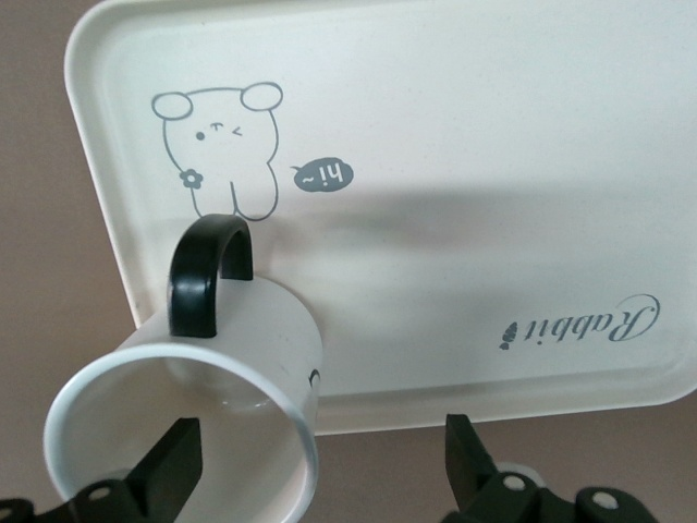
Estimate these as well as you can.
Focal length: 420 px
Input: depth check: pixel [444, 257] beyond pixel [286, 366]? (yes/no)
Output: yes
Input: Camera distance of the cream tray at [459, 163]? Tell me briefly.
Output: I'd estimate 0.199 m.
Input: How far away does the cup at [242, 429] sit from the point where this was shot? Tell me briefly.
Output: 0.214 m or so.
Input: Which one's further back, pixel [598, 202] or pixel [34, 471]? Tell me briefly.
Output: Pixel [34, 471], by depth.
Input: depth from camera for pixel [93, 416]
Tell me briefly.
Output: It's 0.157 m away.
